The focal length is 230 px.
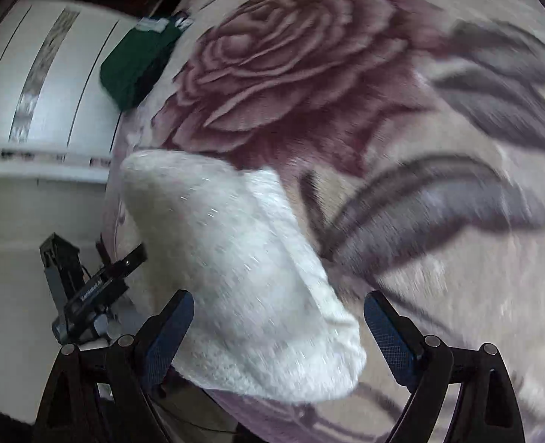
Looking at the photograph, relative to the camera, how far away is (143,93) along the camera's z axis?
63.5 cm

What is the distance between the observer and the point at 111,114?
1.034 metres

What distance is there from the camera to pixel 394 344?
0.072m

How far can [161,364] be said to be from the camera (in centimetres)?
6.8

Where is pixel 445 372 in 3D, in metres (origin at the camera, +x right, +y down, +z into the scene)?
(0.055, 0.047, 0.045)

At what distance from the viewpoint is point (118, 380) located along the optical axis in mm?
45

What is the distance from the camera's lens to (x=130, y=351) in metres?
0.060

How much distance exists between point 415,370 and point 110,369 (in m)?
0.102

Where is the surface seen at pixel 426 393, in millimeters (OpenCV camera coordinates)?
(44, 48, 41)

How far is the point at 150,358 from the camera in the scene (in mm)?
62

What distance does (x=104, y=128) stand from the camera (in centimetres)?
103.2

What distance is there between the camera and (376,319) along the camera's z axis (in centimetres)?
8.9

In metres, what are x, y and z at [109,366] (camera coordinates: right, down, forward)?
(-0.054, 0.046, 0.050)
